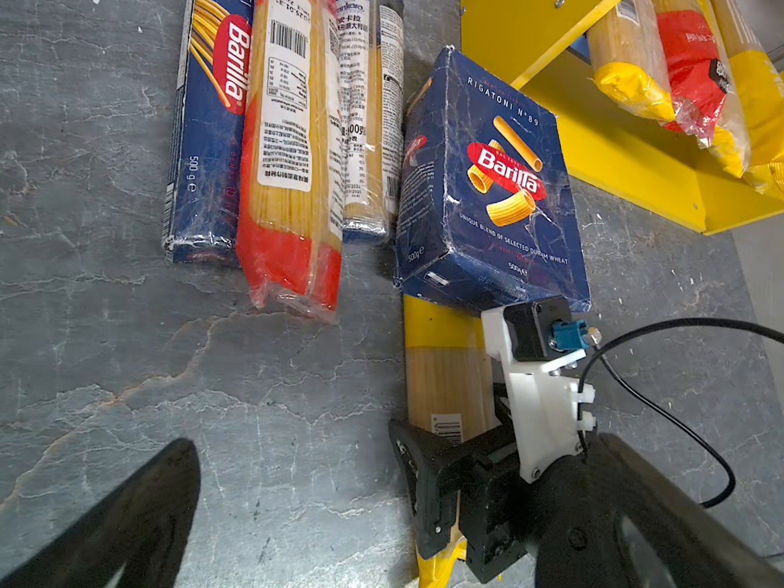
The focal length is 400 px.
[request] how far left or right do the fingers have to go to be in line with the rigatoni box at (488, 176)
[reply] Around 7.9 centimeters right.
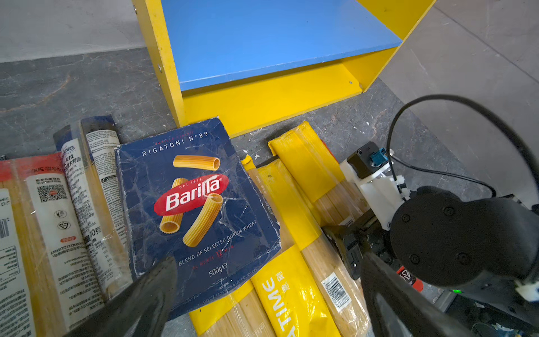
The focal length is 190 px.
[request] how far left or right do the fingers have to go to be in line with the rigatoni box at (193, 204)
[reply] Around 8.8 centimeters left.
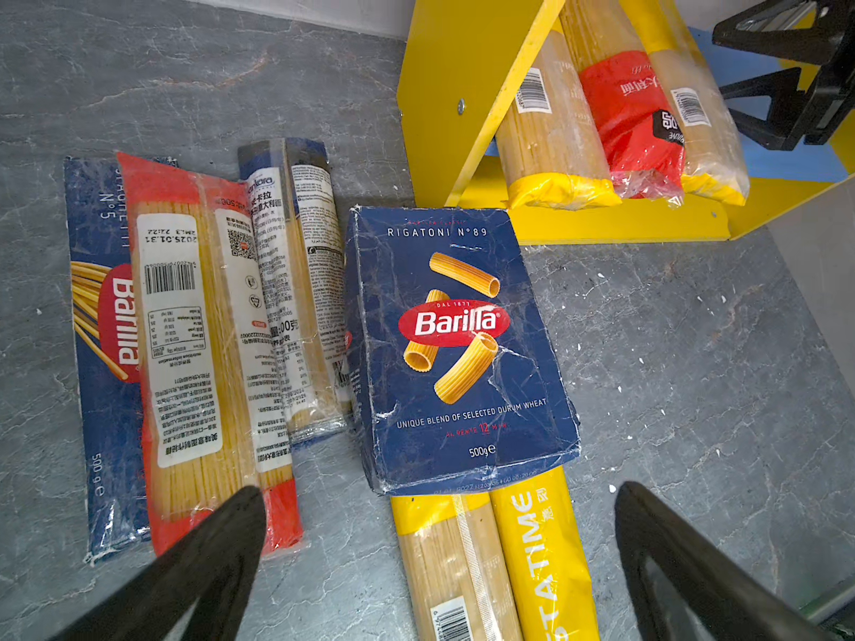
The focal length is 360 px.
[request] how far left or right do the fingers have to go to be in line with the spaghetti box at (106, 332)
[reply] Around 22.1 centimeters left.
